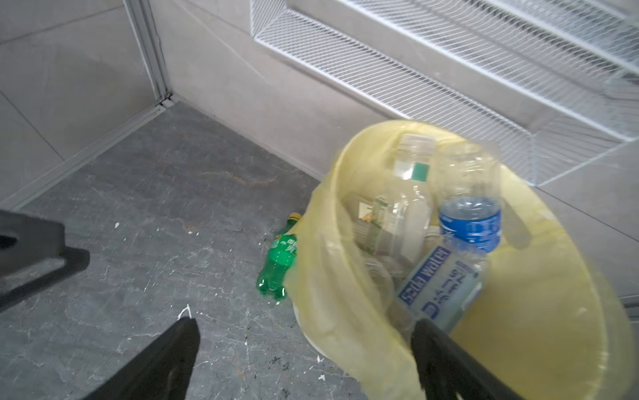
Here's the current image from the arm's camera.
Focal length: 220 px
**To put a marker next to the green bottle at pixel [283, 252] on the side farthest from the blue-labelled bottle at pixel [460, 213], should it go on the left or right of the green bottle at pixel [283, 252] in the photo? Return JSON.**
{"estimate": "left"}

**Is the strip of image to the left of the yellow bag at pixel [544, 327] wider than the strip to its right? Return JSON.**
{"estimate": "yes"}

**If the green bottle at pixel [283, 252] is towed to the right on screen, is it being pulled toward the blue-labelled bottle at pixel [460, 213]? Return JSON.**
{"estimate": "yes"}

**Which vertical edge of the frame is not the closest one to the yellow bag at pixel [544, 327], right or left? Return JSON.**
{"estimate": "left"}

